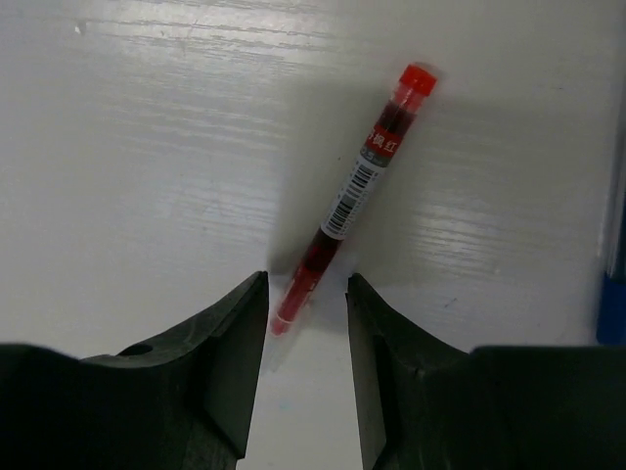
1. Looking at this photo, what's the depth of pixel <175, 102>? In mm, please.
121mm
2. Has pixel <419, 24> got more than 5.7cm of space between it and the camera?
yes
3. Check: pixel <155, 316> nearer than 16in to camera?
yes
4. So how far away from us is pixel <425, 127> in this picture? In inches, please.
4in
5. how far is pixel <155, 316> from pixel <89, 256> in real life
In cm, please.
4cm
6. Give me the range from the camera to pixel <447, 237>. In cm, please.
13cm
